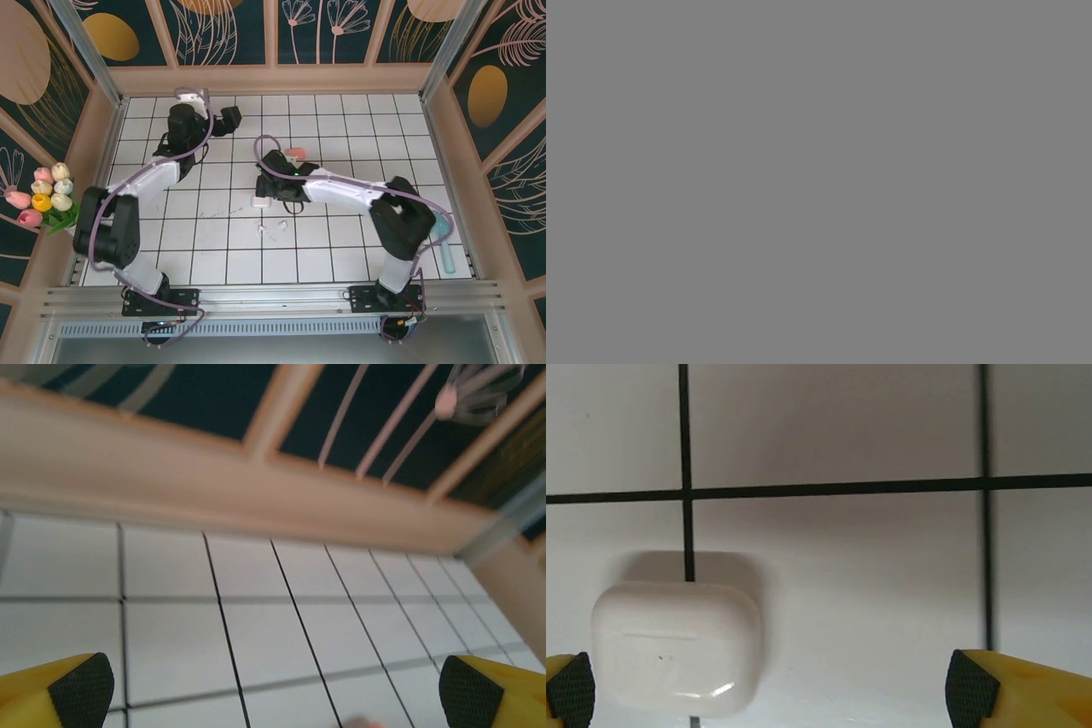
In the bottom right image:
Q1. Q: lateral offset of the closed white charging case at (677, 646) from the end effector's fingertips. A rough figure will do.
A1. left: 0.03 meters

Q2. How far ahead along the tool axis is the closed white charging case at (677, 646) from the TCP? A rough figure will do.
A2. 0.04 meters

